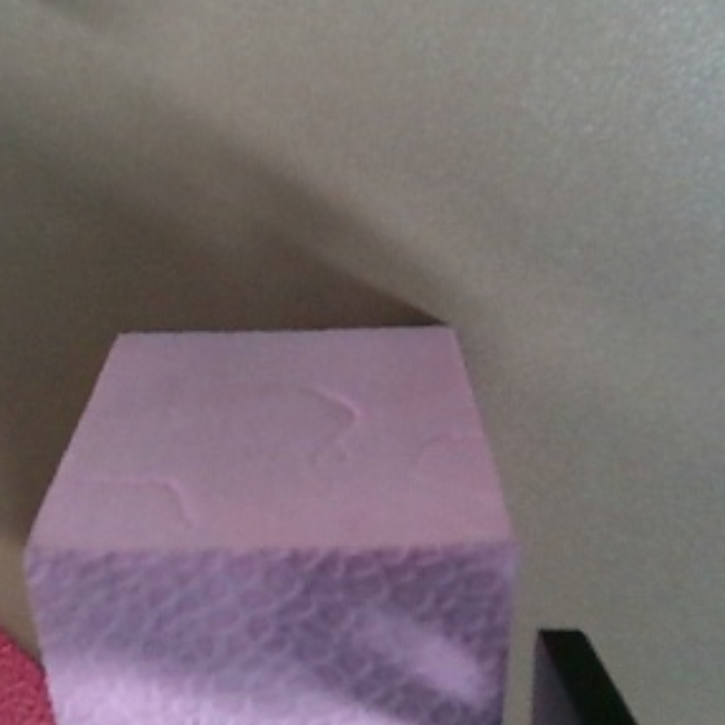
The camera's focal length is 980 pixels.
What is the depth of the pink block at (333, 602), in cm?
11.9
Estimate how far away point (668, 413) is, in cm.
17.9
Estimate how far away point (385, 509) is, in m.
0.122
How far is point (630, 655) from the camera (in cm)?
20.3
